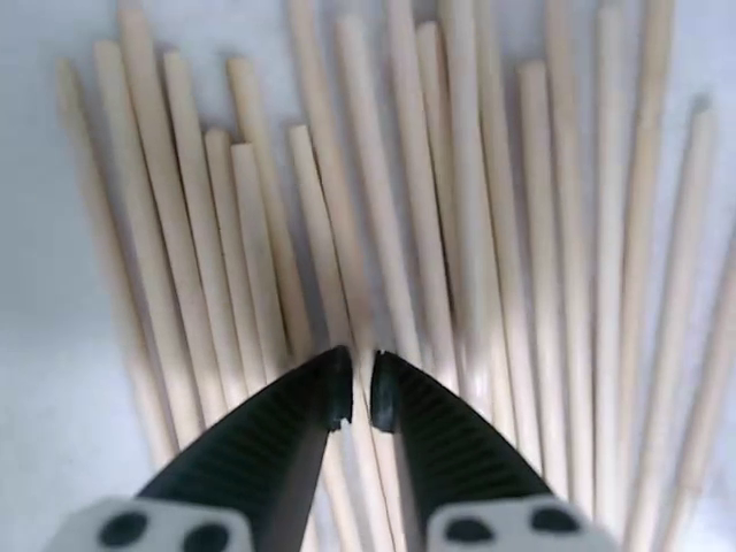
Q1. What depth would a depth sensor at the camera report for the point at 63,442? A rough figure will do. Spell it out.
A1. One hundred thirty-two millimetres.

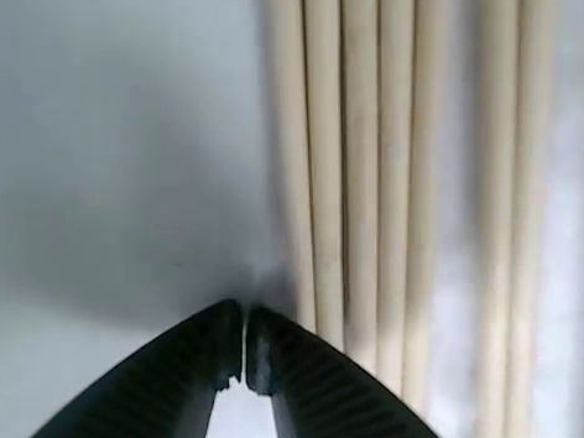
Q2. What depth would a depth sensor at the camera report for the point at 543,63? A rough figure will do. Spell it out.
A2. One hundred twenty-four millimetres.

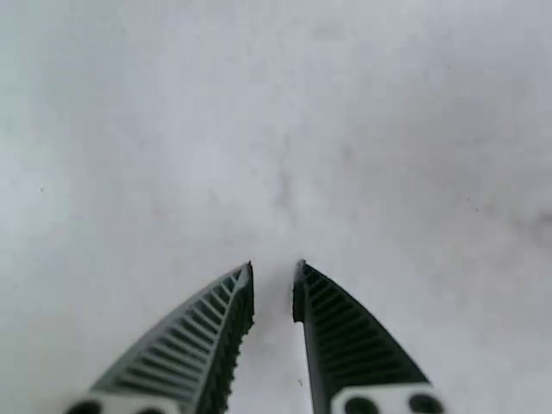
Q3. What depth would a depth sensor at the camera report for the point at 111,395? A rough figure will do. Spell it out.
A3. Seventy-four millimetres.

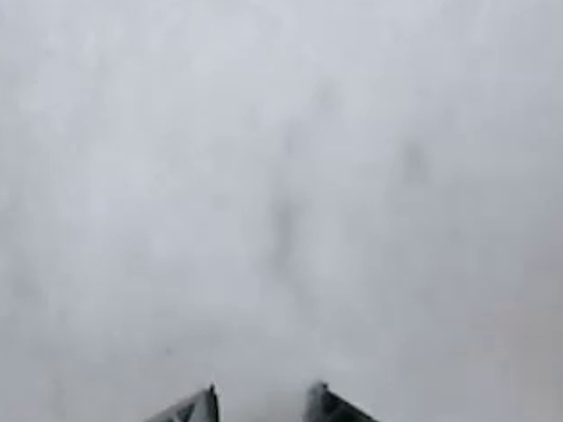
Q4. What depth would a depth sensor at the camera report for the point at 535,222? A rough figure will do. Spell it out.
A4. One hundred twenty-six millimetres.

